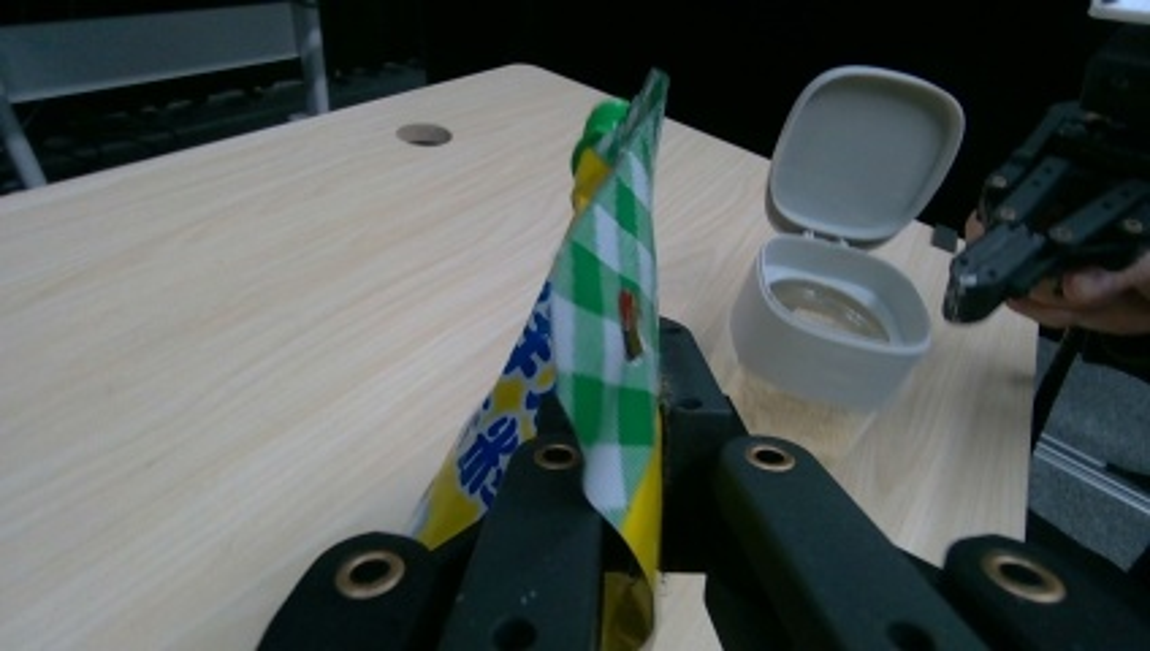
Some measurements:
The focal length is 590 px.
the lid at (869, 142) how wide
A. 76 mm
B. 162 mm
A
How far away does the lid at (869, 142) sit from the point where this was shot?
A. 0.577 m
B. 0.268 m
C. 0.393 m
B
